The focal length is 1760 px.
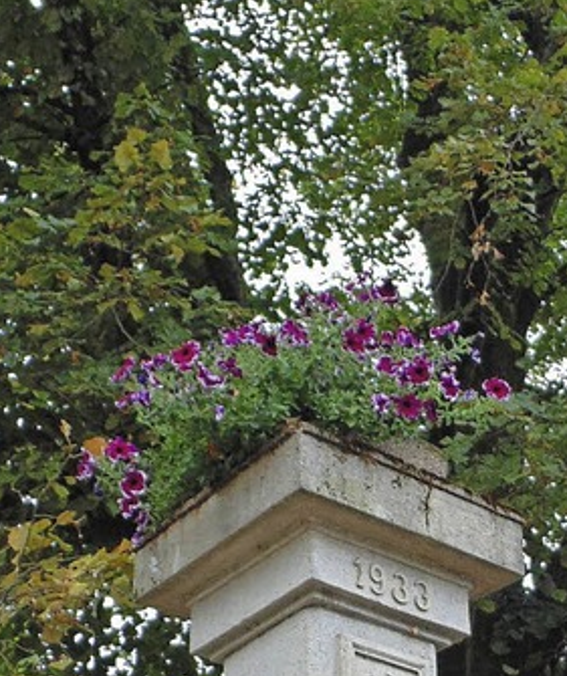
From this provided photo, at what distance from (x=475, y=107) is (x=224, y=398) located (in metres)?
4.11

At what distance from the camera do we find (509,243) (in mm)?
10052

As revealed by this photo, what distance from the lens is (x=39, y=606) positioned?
7234 millimetres

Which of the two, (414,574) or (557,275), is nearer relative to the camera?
(414,574)

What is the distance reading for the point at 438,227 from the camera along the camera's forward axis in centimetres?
1014

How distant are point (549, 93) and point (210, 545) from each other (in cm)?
437

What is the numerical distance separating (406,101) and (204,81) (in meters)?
1.27

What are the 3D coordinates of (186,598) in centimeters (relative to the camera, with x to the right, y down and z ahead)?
(-28, 74, 501)

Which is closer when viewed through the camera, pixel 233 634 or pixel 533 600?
pixel 233 634

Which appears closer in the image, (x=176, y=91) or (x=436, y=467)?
(x=436, y=467)

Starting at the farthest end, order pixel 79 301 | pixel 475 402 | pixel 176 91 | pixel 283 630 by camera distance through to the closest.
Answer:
pixel 176 91
pixel 79 301
pixel 475 402
pixel 283 630

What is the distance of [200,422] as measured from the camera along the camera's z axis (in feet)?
16.0

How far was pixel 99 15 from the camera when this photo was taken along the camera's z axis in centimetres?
968

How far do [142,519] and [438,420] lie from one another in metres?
0.95

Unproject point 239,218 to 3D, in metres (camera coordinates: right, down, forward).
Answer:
(-0.28, -0.76, 11.27)

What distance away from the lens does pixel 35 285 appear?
8.34 meters

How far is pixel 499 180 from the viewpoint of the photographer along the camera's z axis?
28.2 ft

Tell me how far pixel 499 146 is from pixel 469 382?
5.40ft

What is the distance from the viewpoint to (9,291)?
836 centimetres

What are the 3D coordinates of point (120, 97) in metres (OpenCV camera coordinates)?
(-0.83, -1.21, 8.92)

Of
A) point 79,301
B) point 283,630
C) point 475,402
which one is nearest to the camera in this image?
point 283,630

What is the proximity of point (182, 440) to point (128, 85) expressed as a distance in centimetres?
521

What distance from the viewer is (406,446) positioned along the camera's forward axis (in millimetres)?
4835
